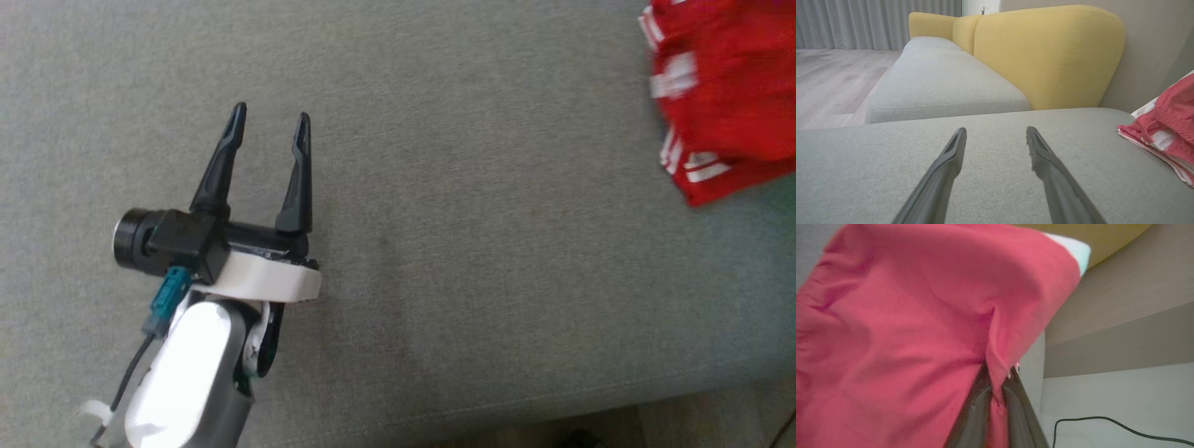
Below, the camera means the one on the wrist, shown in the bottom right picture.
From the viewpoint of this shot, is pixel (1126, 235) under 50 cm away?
Yes
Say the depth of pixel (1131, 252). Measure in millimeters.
294 mm
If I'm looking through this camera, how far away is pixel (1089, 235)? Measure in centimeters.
27.4 cm
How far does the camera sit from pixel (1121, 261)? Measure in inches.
12.2 in
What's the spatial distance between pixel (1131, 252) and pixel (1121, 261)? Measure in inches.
0.8 in
